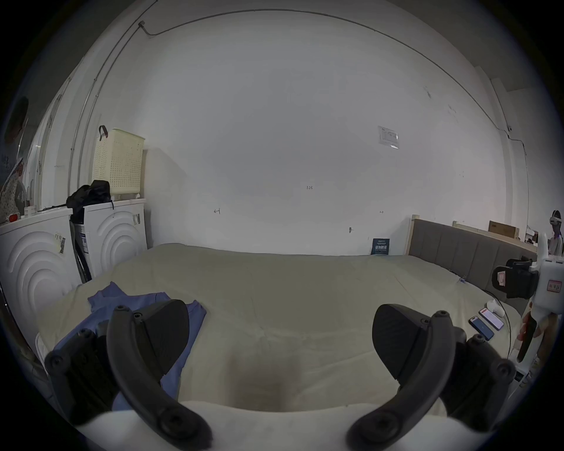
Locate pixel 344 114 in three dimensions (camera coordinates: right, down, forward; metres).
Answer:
(0.471, -0.853, 1.032)

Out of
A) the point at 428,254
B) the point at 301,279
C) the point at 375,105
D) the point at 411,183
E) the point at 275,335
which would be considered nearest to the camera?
the point at 275,335

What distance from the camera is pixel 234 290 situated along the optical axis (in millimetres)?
608

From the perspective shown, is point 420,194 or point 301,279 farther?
point 420,194

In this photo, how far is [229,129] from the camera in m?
1.02

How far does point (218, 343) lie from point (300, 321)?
0.821 ft

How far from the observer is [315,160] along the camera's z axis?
1090 millimetres

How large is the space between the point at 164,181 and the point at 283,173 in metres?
0.93

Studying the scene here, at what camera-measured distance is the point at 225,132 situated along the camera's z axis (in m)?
1.02

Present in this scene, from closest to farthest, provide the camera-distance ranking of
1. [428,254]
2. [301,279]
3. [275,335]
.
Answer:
[275,335] < [301,279] < [428,254]

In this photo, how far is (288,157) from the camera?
107.8 cm

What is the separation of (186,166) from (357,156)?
127.6 centimetres

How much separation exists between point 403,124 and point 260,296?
171.9cm

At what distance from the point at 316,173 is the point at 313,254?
22.85 inches

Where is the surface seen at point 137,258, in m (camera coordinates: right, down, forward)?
(-0.852, 0.192, 0.730)

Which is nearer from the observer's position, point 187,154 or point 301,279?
point 301,279

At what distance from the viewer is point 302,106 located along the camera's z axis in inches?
39.77

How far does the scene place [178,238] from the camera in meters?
1.14

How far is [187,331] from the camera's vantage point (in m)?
0.07

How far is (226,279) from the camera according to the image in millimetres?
689

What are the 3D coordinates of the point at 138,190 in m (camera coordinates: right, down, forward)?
(-1.129, -0.284, 0.966)

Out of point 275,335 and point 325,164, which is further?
point 325,164

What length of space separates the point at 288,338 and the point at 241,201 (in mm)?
922
